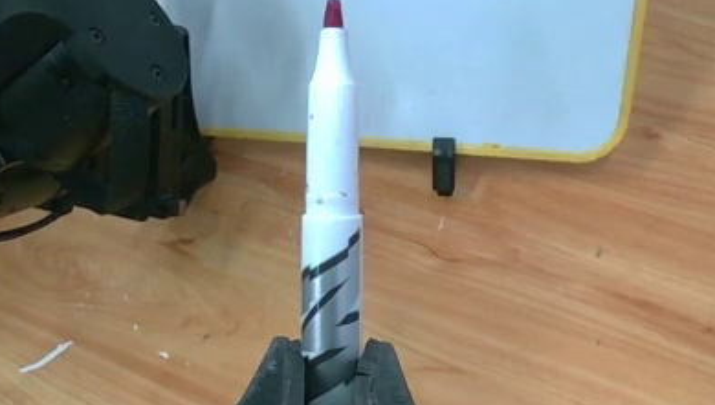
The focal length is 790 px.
Estimate depth: the uncapped marker at pixel column 330, row 169.
The camera is separated from the uncapped marker at pixel column 330, row 169 by 124 mm.
depth of point column 103, row 273 relative to point column 127, row 200, how much more
The depth of point column 103, row 273 exceeds that of point column 127, row 200 by 113 mm.
Point column 197, row 253: more than 700 mm from the lens or not? (yes/no)
no
Let me know the depth of point column 503, row 270.
The depth of point column 503, row 270 is 444 mm.
Are the camera and point column 121, row 28 separated by more than 200 mm? (yes/no)
yes
What depth would a depth sensor at the camera report for point column 459, row 22?
Looking through the camera, point column 459, row 22 is about 413 mm away.
